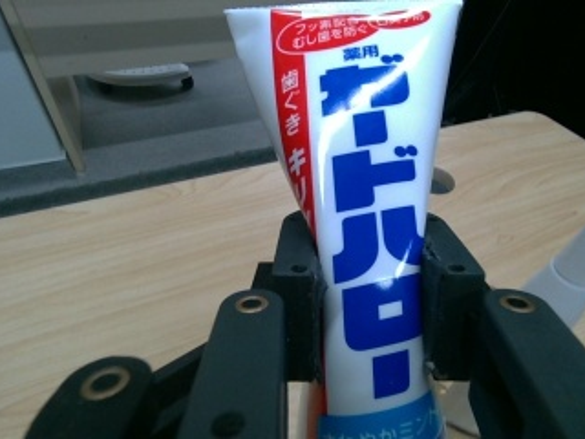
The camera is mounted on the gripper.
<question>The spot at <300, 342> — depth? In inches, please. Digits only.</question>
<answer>3</answer>
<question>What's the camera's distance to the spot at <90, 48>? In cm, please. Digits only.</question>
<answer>112</answer>
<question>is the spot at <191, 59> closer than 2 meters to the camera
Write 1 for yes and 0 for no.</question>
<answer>1</answer>
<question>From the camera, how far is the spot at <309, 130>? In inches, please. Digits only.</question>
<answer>3</answer>
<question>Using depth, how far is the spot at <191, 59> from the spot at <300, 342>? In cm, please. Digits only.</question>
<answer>131</answer>
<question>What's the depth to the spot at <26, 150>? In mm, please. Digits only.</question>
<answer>1219</answer>
